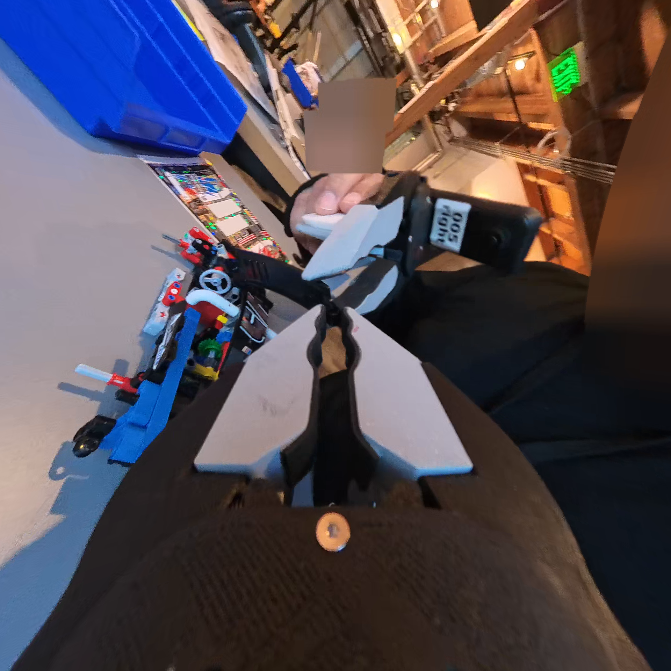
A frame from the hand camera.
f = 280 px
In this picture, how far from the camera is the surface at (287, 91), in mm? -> 1229 mm.
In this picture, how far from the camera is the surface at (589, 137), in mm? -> 3312 mm.
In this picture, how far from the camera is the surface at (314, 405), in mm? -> 79 mm.
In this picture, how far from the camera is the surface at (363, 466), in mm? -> 76 mm.
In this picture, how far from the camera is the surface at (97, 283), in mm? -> 200 mm.
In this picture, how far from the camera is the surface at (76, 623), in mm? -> 43 mm.
